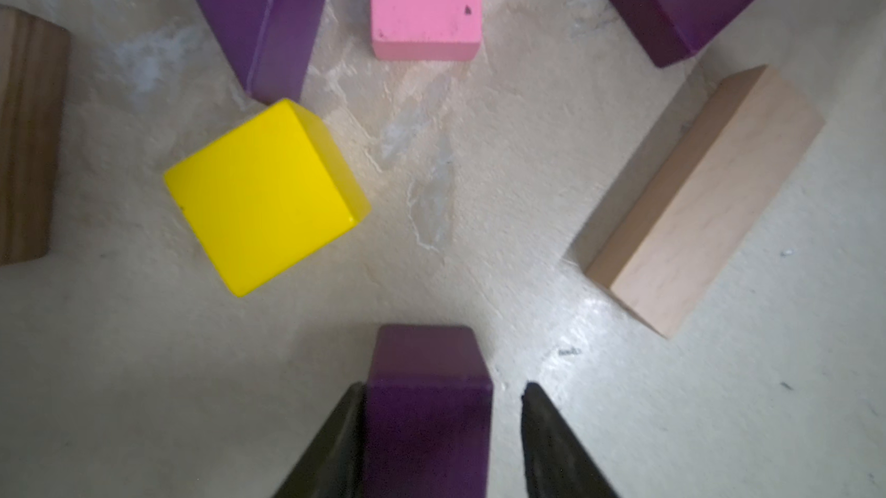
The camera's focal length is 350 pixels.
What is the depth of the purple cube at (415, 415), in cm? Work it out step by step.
Real size ≈ 2.9 cm
Endpoints: (364, 413), (490, 419)
Apparent size = √((490 - 364)² + (419 - 413)²) = 126 px
Distance from the camera = focal length × real size / apparent size = 350 × 2.9 / 126 = 8.1 cm
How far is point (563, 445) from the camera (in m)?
0.071
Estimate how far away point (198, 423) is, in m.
0.106
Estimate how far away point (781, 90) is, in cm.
10.0
